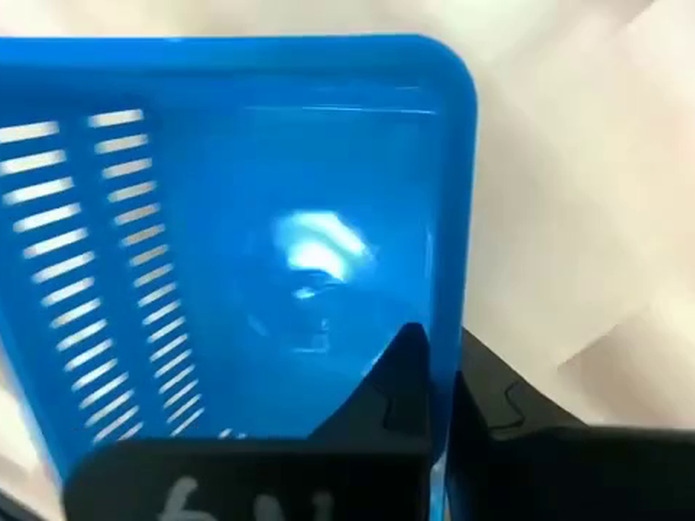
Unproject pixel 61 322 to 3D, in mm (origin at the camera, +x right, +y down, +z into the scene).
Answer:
(-86, 19, 145)

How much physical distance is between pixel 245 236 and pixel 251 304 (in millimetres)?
29

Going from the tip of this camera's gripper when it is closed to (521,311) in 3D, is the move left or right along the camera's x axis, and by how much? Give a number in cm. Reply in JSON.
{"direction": "right", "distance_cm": 4.7}

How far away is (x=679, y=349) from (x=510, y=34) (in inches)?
5.10

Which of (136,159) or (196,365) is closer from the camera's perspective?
(136,159)

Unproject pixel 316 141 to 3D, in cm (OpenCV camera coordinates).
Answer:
(-1.0, -3.9, 15.5)

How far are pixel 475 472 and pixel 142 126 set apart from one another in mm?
155

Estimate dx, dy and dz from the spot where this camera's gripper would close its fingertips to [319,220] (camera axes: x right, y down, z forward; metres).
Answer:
(-0.027, -0.033, 0.058)

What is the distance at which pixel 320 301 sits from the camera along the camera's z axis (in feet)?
0.59

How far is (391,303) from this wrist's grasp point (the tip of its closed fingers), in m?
0.06

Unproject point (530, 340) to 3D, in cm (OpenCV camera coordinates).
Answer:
(6.9, 3.0, 17.1)

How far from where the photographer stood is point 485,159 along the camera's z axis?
0.483 feet

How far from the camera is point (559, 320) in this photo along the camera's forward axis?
16.7 cm

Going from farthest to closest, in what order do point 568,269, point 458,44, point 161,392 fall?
point 161,392 > point 568,269 > point 458,44

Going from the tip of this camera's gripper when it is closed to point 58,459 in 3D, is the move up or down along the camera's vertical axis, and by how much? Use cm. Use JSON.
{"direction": "down", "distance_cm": 4.2}

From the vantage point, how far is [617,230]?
0.15m

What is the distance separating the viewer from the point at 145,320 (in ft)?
0.57

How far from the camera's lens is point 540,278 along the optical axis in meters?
0.16

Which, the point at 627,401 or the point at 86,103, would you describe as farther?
the point at 627,401

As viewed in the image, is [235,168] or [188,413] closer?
[235,168]

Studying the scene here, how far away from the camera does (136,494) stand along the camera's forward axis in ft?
0.12

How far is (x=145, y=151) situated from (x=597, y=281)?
0.17m

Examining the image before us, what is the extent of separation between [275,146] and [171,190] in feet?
0.14

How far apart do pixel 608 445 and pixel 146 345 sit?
0.17m

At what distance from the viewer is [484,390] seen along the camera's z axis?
0.228ft

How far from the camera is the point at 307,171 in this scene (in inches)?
6.29

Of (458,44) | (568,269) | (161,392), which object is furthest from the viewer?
(161,392)
